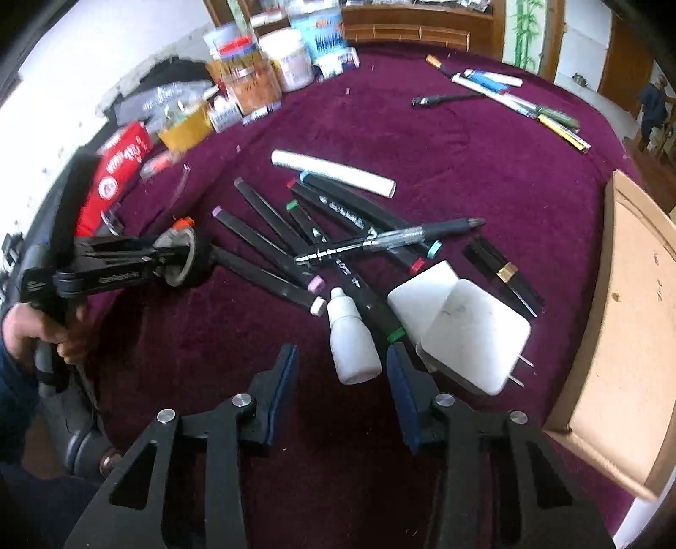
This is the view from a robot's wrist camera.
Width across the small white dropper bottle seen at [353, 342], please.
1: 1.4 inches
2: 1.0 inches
2
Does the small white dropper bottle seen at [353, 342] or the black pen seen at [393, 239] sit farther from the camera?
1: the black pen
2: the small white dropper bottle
1
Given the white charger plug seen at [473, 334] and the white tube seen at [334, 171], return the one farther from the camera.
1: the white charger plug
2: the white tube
2
